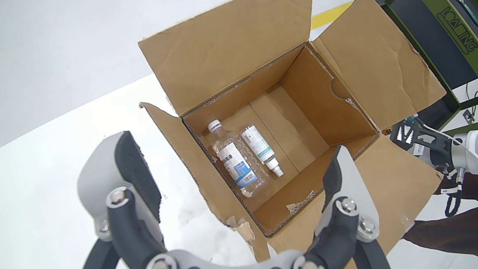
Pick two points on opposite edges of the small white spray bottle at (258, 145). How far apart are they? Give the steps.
Actual size ≈ 14.0 cm
Endpoints: (245, 128), (281, 175)
Size in pixels = √((281 − 245)² + (175 − 128)²) = 59 px
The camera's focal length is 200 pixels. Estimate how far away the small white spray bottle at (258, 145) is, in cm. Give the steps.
Distance = focal length × actual size / size in pixels = 200 × 14.0 / 59 = 47.5 cm
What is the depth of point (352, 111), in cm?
39.7
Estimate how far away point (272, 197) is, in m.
0.456
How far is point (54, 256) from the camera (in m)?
0.362
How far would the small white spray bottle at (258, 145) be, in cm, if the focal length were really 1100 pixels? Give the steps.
Distance = focal length × actual size / size in pixels = 1100 × 14.0 / 59 = 261.0 cm
